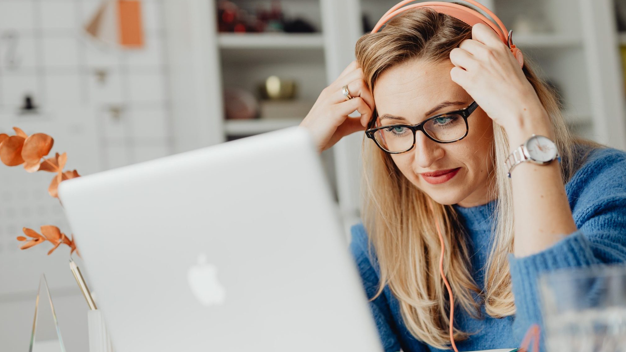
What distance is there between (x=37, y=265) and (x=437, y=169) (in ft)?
5.96

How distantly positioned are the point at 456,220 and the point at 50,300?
0.75 metres

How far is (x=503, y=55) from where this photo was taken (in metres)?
1.11

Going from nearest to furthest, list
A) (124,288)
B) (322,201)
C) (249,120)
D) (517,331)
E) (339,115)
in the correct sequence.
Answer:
(322,201) → (124,288) → (517,331) → (339,115) → (249,120)

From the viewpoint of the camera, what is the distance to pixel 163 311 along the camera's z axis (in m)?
0.70

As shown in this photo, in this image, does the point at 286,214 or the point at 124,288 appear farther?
the point at 124,288

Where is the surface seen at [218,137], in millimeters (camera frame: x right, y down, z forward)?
(-331, -136, 2567)

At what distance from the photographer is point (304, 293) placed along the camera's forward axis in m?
0.60

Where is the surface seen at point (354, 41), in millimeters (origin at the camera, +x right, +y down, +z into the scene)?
(156, -499, 2724)

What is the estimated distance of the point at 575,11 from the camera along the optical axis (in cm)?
300

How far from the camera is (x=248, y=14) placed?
2767 millimetres

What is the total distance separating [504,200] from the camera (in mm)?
1215

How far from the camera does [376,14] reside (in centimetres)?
289

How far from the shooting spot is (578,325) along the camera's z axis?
0.58 metres

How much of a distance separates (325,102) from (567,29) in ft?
6.45

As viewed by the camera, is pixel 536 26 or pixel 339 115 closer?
pixel 339 115

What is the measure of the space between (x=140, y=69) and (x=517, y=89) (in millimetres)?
2044

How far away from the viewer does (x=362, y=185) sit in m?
1.54

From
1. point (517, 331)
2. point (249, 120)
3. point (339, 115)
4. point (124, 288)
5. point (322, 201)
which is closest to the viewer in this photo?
point (322, 201)

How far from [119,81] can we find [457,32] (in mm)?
1842

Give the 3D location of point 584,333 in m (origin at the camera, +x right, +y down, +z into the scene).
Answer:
(0.22, 0.12, 0.58)

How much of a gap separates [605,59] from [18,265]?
2385 mm

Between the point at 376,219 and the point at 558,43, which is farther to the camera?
the point at 558,43
